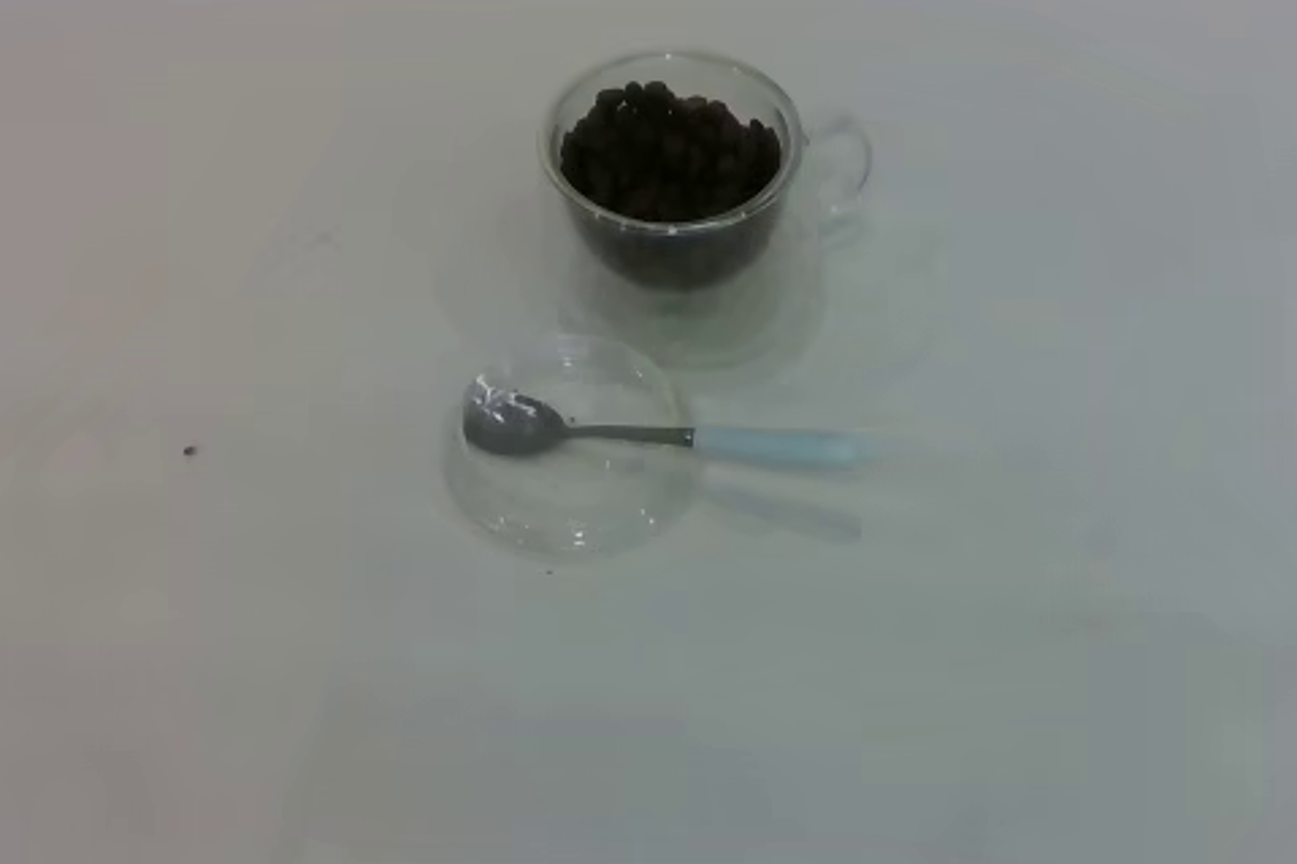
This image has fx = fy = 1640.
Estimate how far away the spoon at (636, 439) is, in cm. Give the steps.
Actual size ~ 13.4 cm
Edge pixels: (465, 419), (850, 466)
Size in the image = sqrt((850 - 465)**2 + (466 - 419)**2) = 388 px
Distance = focal length * actual size / size in the image = 1640 * 13.4 / 388 = 56.6 cm
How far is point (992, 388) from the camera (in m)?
0.59
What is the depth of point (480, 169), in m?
0.64
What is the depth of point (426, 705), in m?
0.51
